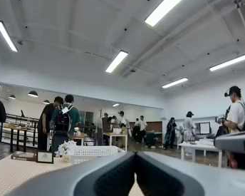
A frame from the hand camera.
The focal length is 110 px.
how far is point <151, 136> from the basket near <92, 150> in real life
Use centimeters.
About 462.0 cm apart.

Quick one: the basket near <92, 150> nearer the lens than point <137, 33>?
yep

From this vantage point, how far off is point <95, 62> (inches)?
It's about 166.3 in away.

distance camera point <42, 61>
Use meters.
3.466 m or so.

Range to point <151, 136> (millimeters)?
4827 mm, roughly.

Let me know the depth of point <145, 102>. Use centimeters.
I'd estimate 511.5 cm.

